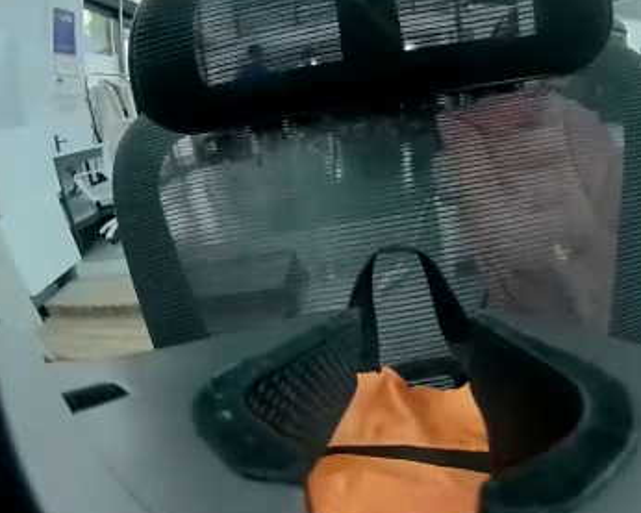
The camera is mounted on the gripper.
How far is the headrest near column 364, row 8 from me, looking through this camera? 14.6 cm
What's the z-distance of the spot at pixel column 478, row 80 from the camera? 14.9 cm
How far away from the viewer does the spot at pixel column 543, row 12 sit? 9.4 cm
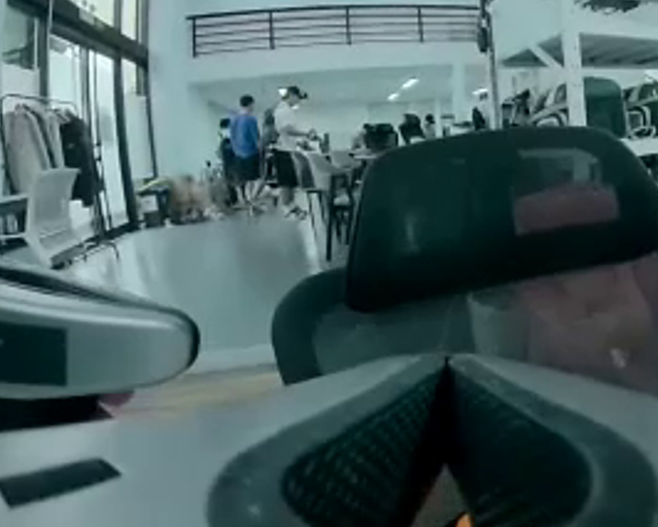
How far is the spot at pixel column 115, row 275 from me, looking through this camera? 345.4 cm
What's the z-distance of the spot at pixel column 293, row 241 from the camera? 377.1 cm
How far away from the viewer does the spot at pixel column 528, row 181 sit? 34.9 cm
